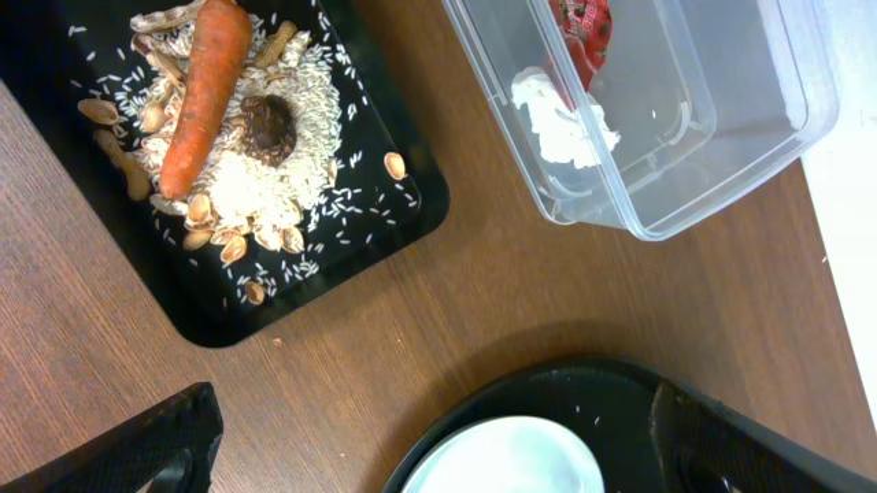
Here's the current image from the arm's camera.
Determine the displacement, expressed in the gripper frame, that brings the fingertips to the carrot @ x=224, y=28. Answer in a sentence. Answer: Travel 12.6 cm to the left, 7.4 cm up and 21.7 cm forward.
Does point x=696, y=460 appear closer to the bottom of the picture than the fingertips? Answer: Yes.
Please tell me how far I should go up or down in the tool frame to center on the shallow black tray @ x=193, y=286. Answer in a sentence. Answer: For the arm to point straight at the shallow black tray @ x=193, y=286, its up/down shift in the gripper frame is 7.9 cm down.
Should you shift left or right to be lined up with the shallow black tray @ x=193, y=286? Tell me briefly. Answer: Left, that's it.
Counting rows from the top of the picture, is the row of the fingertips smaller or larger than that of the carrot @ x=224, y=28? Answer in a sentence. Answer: The row number is larger for the fingertips.
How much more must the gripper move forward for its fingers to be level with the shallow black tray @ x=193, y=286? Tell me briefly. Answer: 17.9 cm more.
